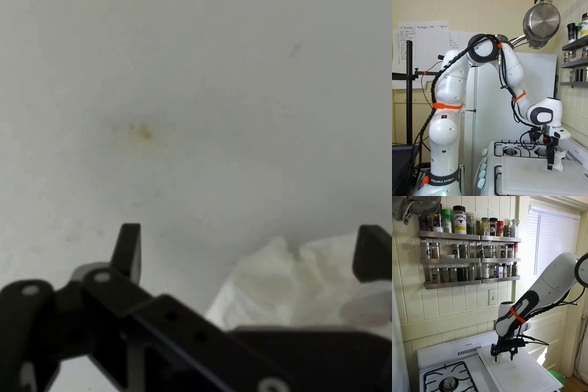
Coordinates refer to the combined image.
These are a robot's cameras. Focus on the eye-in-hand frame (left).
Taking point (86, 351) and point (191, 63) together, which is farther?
point (191, 63)

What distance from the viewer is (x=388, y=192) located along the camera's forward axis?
0.18m

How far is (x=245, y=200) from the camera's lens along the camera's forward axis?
0.581ft

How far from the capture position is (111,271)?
0.382 feet

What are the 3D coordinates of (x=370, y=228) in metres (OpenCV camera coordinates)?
(0.066, 0.012, 0.155)

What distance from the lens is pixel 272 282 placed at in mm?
185

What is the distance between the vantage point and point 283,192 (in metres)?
0.18

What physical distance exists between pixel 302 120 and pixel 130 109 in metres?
0.07

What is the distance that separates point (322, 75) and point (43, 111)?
4.35 inches

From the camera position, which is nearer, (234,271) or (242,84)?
(242,84)

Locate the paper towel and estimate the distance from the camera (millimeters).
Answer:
(276, 289), 183 millimeters

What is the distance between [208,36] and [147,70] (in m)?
0.03

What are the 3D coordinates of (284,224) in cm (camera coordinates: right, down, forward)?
(4.0, 1.3, 18.4)

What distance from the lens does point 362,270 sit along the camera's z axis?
0.520 ft

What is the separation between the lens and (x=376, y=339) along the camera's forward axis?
0.10 metres

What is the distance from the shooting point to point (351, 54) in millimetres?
159

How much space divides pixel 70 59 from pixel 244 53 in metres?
0.07

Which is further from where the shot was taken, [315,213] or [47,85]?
[315,213]
